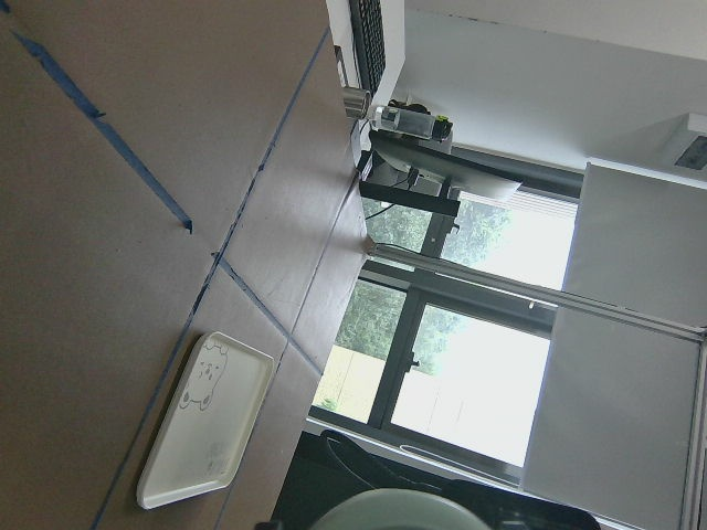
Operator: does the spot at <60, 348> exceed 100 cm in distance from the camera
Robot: no
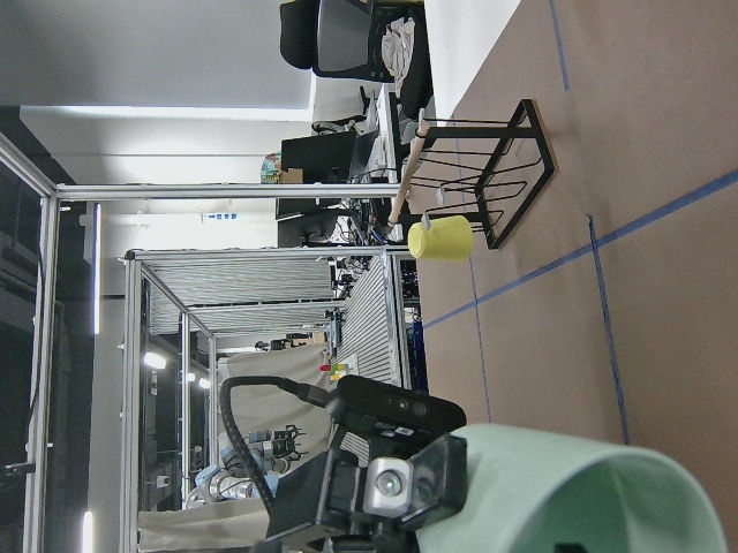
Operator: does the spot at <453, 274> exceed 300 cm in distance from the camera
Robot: no
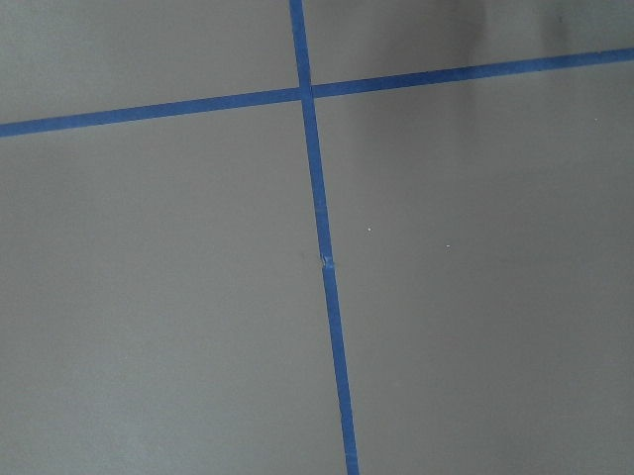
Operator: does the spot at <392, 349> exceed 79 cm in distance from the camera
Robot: no
